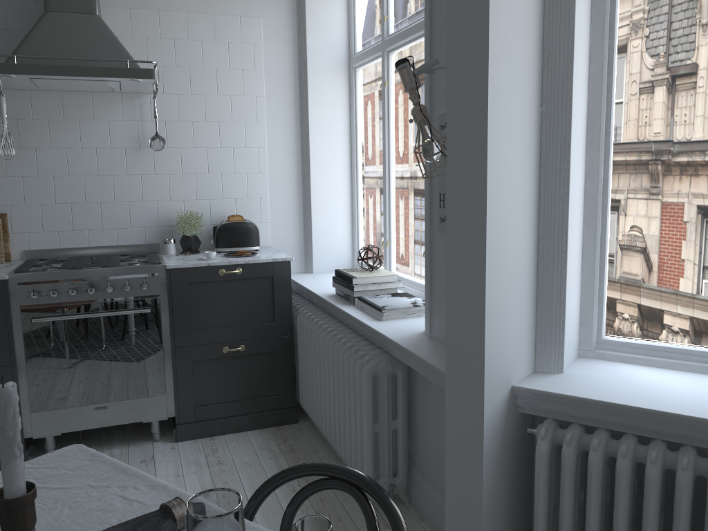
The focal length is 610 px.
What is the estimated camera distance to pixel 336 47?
4102 millimetres

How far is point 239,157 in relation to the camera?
4064mm

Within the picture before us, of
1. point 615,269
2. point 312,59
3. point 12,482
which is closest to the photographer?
point 12,482

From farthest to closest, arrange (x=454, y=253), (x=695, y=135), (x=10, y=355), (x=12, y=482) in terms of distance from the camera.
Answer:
(x=10, y=355) → (x=695, y=135) → (x=454, y=253) → (x=12, y=482)

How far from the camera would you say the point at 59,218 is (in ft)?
12.3

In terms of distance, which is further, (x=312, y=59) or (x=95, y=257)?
(x=312, y=59)

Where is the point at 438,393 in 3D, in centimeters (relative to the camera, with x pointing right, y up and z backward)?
(35, -53, -255)

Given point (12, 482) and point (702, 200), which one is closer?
point (12, 482)

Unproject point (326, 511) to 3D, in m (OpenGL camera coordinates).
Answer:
(-0.12, -1.12, -2.78)

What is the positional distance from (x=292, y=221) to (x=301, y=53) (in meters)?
1.12

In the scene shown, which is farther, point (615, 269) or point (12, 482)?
point (615, 269)

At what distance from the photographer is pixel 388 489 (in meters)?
2.74

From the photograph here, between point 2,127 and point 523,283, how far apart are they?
3.17 meters

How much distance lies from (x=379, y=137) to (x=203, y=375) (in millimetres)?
1794

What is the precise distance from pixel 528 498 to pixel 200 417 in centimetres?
208

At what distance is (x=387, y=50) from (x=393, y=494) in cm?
243

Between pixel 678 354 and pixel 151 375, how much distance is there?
8.69 feet

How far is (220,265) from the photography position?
11.5 ft

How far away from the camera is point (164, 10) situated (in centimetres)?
379

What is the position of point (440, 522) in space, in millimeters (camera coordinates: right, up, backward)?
(361, -1070, -2554)

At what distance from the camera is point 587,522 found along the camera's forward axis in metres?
1.83

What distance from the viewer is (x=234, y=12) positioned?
12.9 feet

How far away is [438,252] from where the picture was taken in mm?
2464
